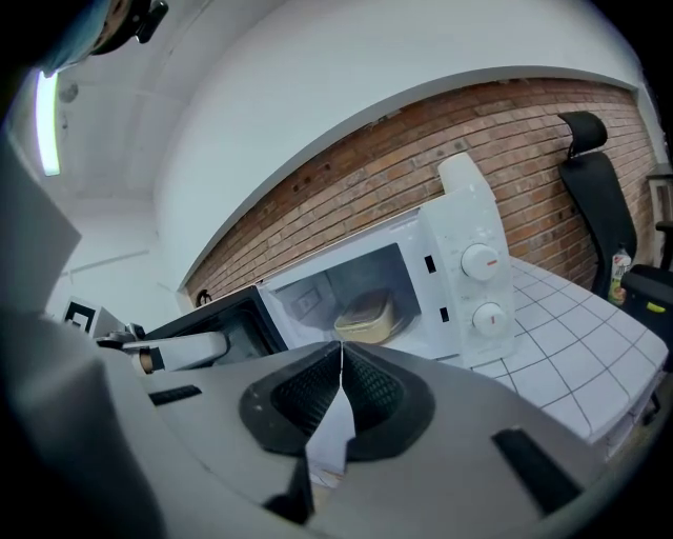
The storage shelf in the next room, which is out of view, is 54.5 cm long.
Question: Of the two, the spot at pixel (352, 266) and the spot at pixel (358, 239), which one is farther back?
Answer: The spot at pixel (352, 266)

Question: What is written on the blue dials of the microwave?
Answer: The microwave's dials are white, not blue, and any markings on them are too small to read.

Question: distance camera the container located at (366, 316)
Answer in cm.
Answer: Approx. 30.0 centimetres

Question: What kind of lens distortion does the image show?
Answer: Strong fisheye curvature

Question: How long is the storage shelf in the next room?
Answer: 54.5 cm

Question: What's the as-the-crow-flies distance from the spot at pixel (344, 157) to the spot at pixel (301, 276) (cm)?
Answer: Approx. 60.8 centimetres

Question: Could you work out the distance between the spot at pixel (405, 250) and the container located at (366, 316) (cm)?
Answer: Approx. 15.8 centimetres

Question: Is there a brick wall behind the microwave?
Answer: Yes, a brick wall is visible behind it.

